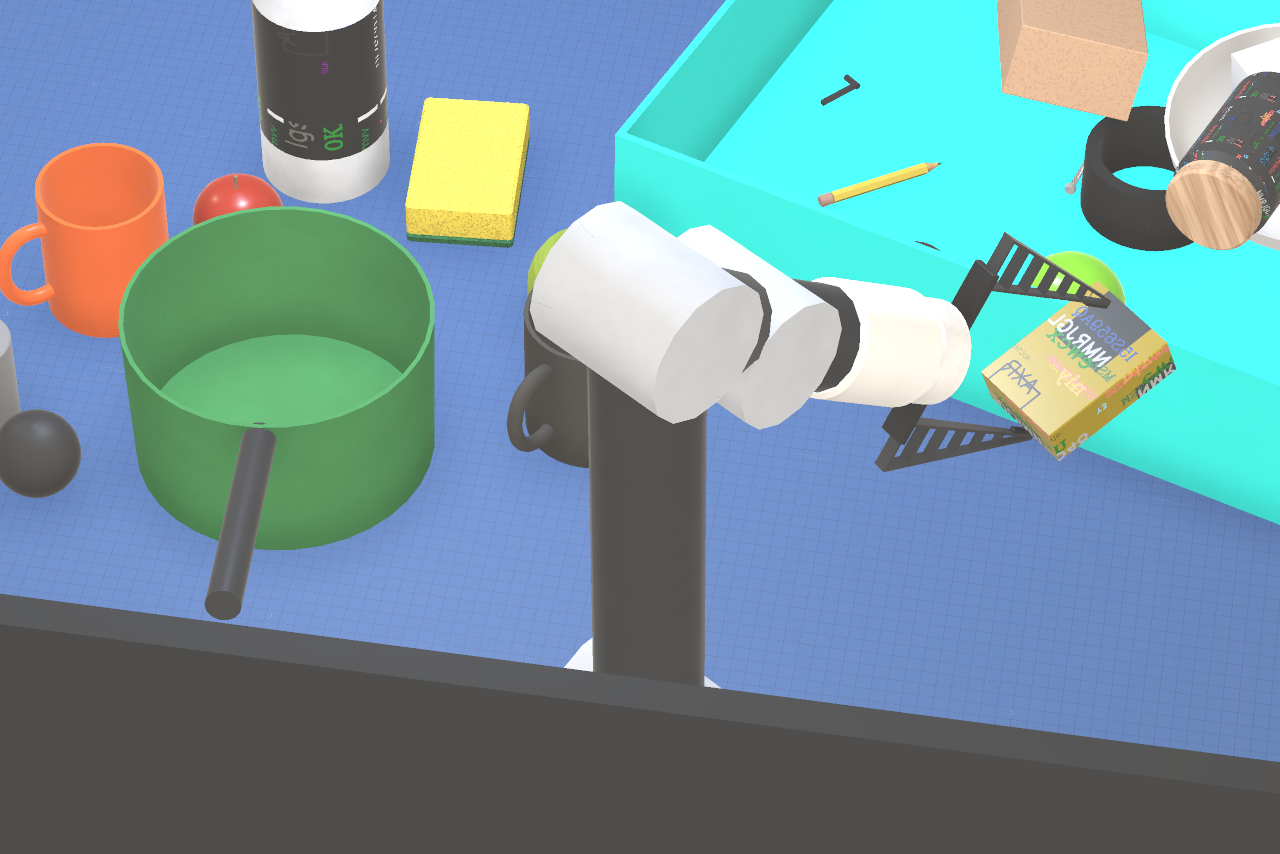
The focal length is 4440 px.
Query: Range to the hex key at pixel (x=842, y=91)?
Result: 10.2 feet
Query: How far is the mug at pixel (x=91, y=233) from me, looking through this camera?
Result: 9.5 feet
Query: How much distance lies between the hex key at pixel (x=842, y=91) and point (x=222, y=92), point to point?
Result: 1.4 feet
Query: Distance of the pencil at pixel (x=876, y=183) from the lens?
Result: 10.0 feet
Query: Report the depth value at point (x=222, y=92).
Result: 10.3 feet
